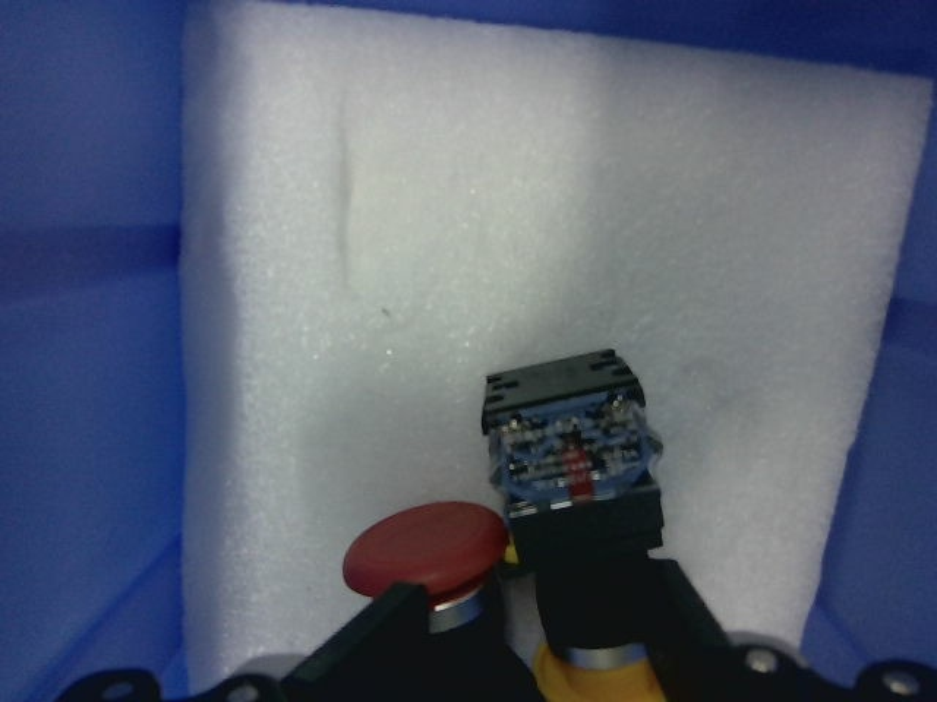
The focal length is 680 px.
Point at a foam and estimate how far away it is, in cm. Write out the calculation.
Position in the image: (434, 204)
Edges: (185, 344), (874, 355)
Apparent span = √((874 − 185)² + (355 − 344)²) = 689 px
Real span ≈ 19.1 cm
Distance = focal length × real span ÷ apparent span = 680 × 19.1 ÷ 689 = 18.9 cm
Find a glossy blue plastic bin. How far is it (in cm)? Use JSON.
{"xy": [92, 401], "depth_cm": 15.3}
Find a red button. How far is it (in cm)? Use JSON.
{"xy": [444, 547], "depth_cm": 16.1}
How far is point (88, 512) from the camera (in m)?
0.154
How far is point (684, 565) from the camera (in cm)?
20.2
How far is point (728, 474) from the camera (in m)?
0.196
